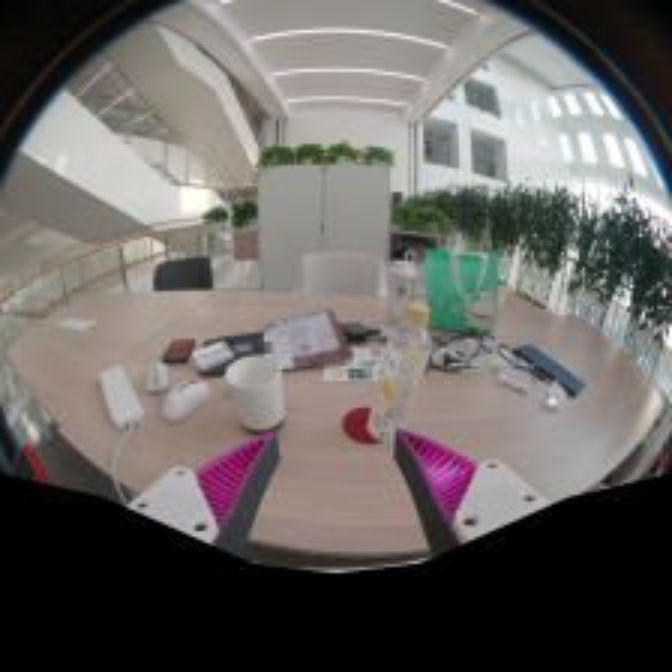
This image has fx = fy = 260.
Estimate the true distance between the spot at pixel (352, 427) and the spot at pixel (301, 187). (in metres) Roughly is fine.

3.0 m.

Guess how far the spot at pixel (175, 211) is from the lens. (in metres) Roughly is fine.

3.8 m.

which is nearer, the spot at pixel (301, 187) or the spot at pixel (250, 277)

The spot at pixel (301, 187).

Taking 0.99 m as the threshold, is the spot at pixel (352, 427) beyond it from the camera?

Nope.

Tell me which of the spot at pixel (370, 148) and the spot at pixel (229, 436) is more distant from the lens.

The spot at pixel (370, 148).

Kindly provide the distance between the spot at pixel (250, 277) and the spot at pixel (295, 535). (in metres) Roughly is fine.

3.9 m.

